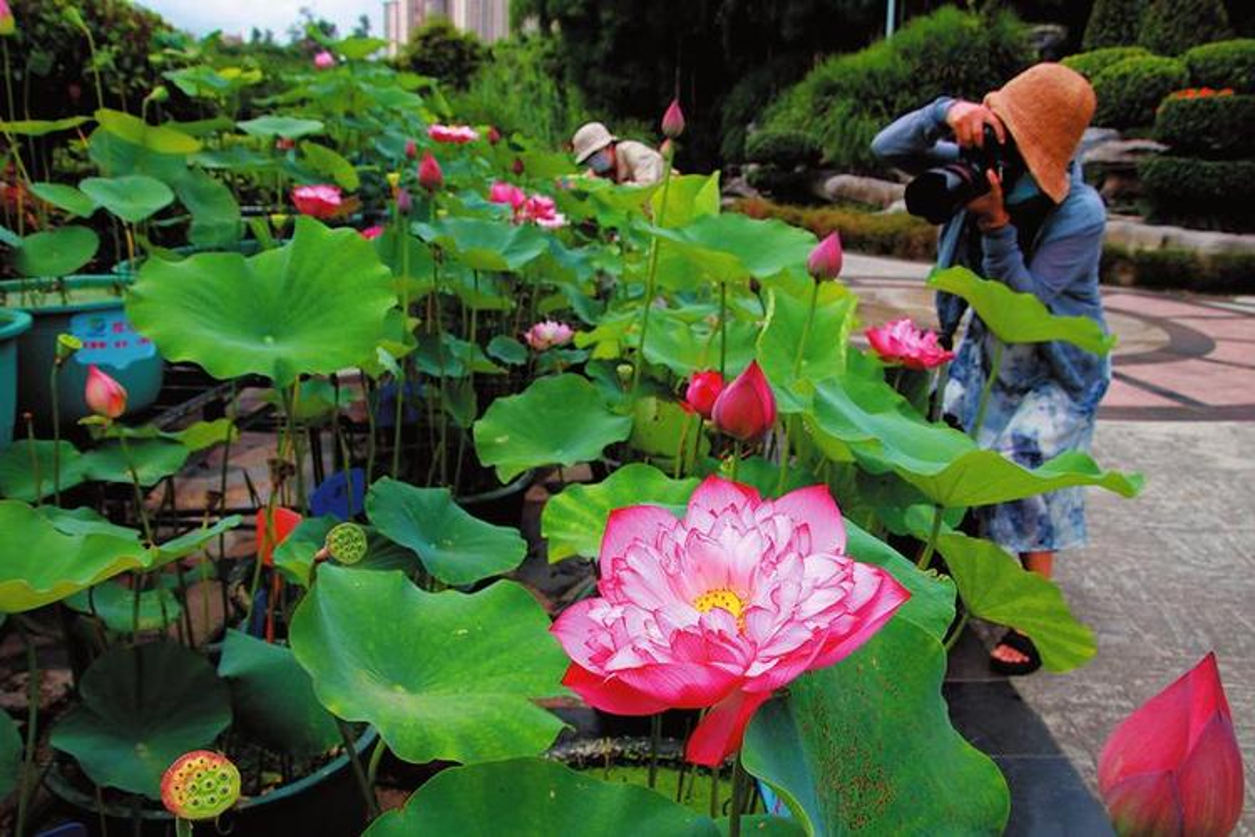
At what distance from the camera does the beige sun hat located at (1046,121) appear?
3.233 m.
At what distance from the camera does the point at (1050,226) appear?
3.408 m.
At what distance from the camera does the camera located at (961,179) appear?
3.158 m.
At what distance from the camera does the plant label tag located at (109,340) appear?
3.613 m.
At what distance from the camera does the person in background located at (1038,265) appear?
3.432 m.
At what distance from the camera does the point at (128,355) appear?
3.653 m.
